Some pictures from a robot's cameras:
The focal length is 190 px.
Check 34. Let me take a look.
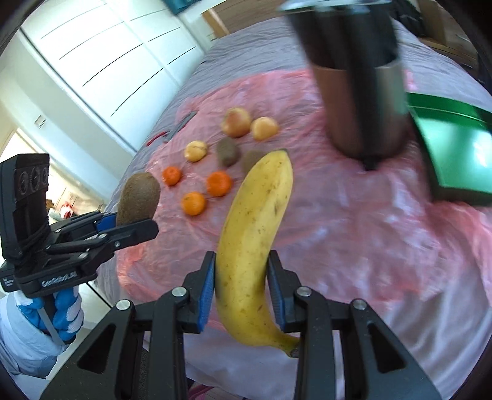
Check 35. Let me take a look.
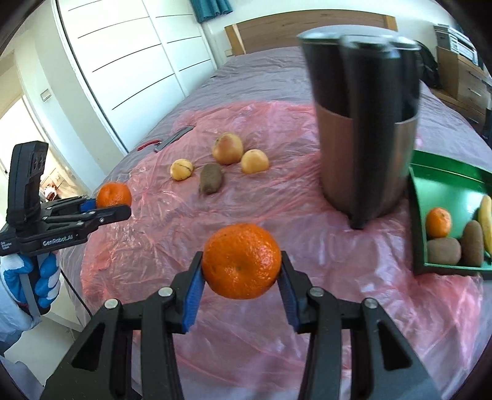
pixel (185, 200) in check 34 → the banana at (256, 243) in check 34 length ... 26.0 cm
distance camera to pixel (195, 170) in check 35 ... 41.7 cm
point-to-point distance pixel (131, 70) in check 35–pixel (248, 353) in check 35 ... 143.2 cm
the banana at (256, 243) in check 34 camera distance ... 9.8 cm
